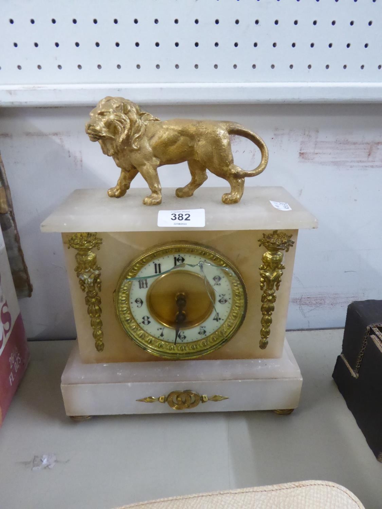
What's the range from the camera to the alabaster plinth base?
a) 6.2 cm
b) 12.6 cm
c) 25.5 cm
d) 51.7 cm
d
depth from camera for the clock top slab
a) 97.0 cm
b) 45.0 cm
b
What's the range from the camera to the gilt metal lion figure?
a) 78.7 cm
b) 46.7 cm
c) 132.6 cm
b
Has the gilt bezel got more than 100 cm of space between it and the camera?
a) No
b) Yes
a
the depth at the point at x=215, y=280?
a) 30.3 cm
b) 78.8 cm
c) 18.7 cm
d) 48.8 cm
d
